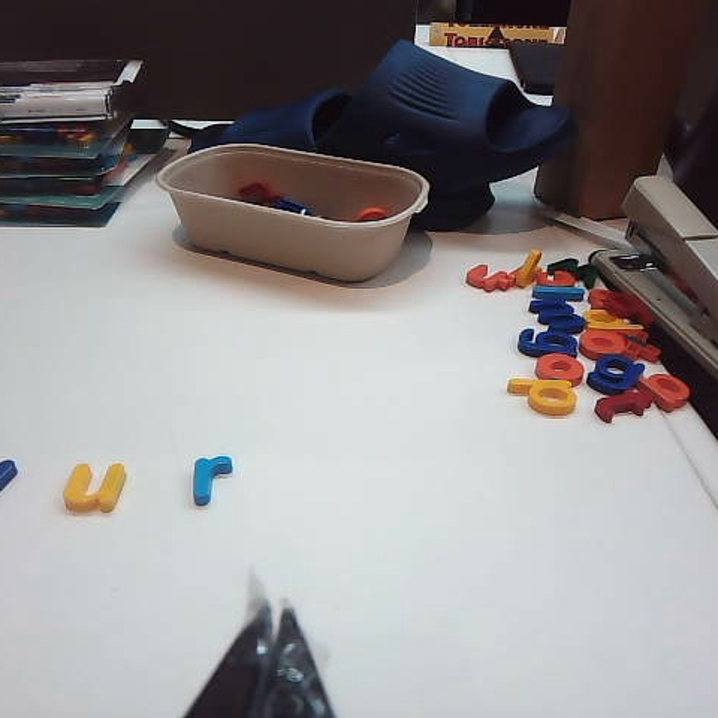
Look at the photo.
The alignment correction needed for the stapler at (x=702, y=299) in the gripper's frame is 0.207 m right and 0.090 m down.
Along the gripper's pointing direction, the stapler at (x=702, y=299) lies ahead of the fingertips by 0.283 m.
